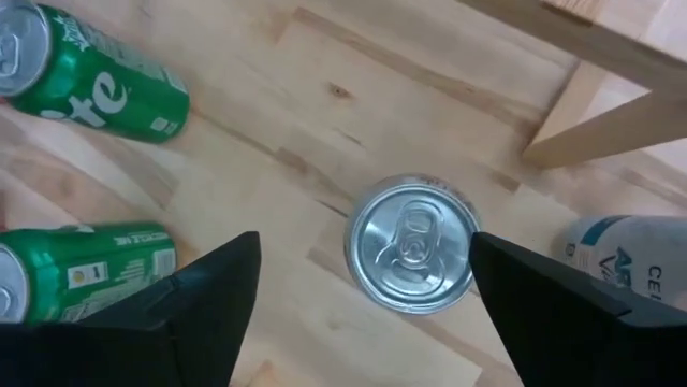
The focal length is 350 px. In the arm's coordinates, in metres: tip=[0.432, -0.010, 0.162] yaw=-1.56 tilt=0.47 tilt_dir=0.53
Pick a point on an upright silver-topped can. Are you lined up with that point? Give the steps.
Upright silver-topped can: at (413, 246)
Spot straight below the gripper: (389, 238)
Offset right in the picture ≈ 0.010 m
Offset up in the picture ≈ -0.003 m
Picture right, in the arm's axes = (cos(yaw), sin(yaw)) = (cos(-1.56), sin(-1.56)) = (0.011, -1.000)
Picture up, in the arm's axes = (-sin(yaw), cos(yaw)) = (1.000, 0.011)
Move = offset right × picture right + offset up × picture up = 0.010 × (0.011, -1.000) + (-0.003) × (1.000, 0.011) = (-0.003, -0.010) m
Goal = tip + move = (0.432, -0.010) + (-0.003, -0.010) = (0.429, -0.020) m
Distance to move = √((-0.003)² + (-0.010)²) = 0.010 m
Lined up (within 0.02 m)? 0.010 < 0.02, so yes
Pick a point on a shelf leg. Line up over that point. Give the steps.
Shelf leg: at (601, 128)
Spot straight below the gripper: (389, 238)
Offset right in the picture ≈ 0.095 m
Offset up in the picture ≈ 0.050 m
Picture right, in the arm's axes = (cos(yaw), sin(yaw)) = (cos(-1.56), sin(-1.56)) = (0.011, -1.000)
Picture up, in the arm's axes = (-sin(yaw), cos(yaw)) = (1.000, 0.011)
Move = offset right × picture right + offset up × picture up = 0.095 × (0.011, -1.000) + 0.050 × (1.000, 0.011) = (0.051, -0.094) m
Goal = tip + move = (0.432, -0.010) + (0.051, -0.094) = (0.483, -0.104) m
Distance to move = √(0.051² + (-0.094)²) = 0.107 m
Lined up before the move (within 0.02 m)? 0.107 ≥ 0.02, so no
